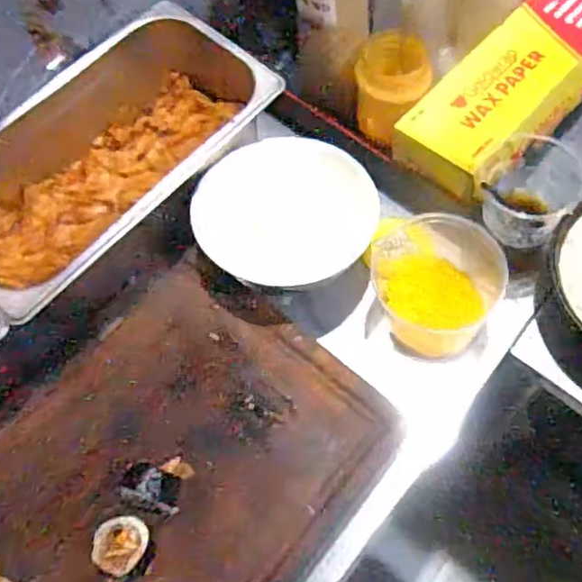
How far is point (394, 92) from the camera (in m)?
0.61
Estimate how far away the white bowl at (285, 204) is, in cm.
60.5
